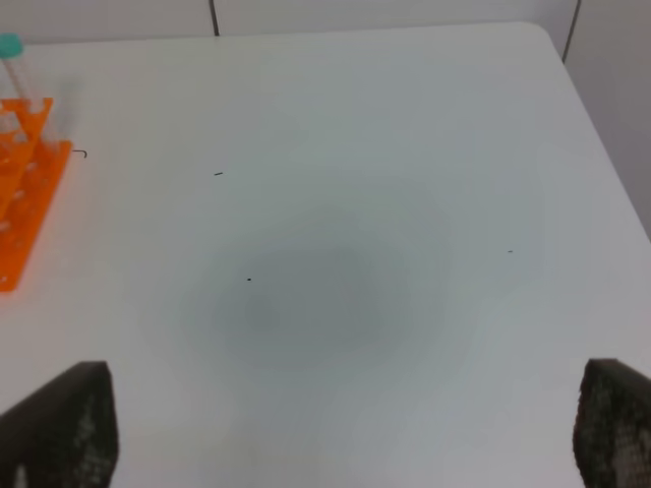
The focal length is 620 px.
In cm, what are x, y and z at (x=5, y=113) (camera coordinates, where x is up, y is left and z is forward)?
(9.8, 23.8, 46.3)

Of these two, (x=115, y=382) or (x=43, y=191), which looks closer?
(x=115, y=382)

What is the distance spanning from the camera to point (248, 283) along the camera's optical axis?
41.4 cm

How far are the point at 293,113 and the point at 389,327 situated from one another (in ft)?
0.756

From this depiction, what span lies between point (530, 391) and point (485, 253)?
105mm

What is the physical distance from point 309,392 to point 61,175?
27.0 cm

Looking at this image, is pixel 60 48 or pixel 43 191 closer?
pixel 43 191

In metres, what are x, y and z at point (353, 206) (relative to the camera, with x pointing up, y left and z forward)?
(0.029, -0.019, 0.459)

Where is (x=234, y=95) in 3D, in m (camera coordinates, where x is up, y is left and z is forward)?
(0.133, 0.083, 0.551)

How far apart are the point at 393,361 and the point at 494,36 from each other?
38.2 centimetres

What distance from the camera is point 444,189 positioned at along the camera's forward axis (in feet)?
1.542

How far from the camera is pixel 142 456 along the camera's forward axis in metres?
0.337

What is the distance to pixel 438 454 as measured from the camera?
0.334m

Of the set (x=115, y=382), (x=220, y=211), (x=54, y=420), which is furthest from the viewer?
(x=220, y=211)

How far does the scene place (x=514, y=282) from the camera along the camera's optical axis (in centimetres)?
41.1

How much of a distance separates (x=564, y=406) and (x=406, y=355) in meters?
0.092

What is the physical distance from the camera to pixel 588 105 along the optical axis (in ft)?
2.249

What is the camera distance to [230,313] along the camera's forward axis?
0.397 meters

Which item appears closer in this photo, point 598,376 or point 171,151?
point 598,376

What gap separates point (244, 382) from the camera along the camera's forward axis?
365mm

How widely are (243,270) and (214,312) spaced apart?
38 mm

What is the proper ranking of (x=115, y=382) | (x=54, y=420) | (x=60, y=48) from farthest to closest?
(x=60, y=48) > (x=115, y=382) > (x=54, y=420)

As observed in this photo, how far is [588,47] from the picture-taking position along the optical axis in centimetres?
63.6
